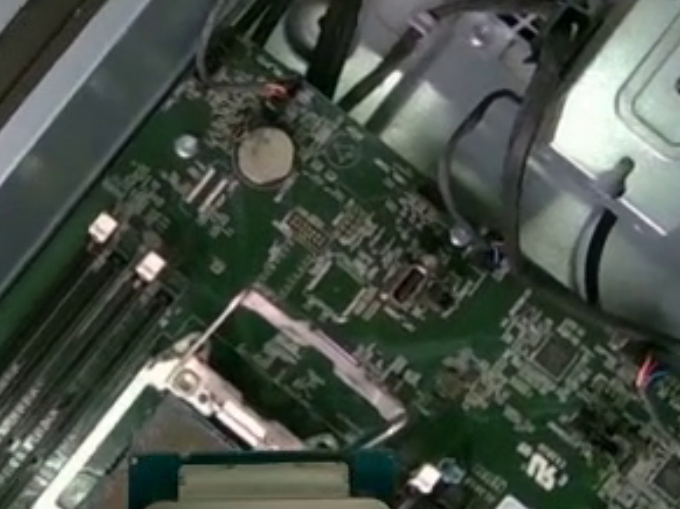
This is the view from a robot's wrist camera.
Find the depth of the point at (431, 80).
Approx. 34.7 centimeters
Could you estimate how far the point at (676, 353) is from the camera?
Approx. 35.2 centimeters
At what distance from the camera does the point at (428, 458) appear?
Approx. 33.0 centimeters
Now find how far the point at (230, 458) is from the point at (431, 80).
Approx. 22.3 centimeters
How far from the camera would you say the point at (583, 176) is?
Approx. 25.8 centimeters
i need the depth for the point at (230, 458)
Approx. 15.3 centimeters
